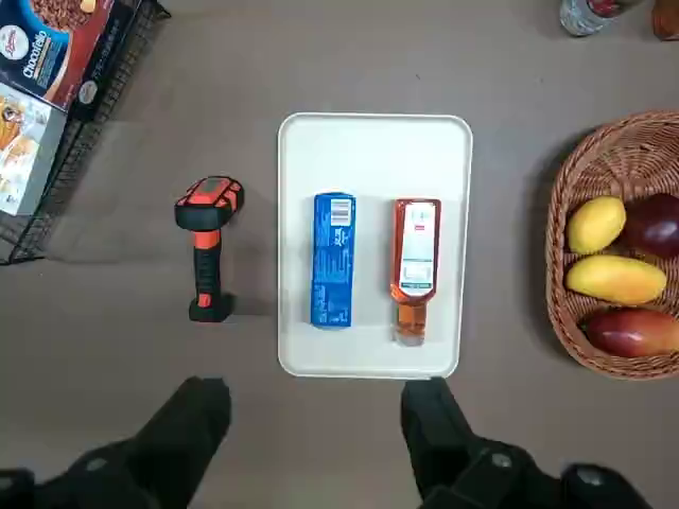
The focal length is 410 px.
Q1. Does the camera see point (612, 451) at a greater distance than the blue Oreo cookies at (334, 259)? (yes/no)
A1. yes

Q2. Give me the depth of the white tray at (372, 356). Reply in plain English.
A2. The camera is 24 in from the white tray at (372, 356).

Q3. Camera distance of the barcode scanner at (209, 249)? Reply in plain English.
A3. 21 in, roughly.

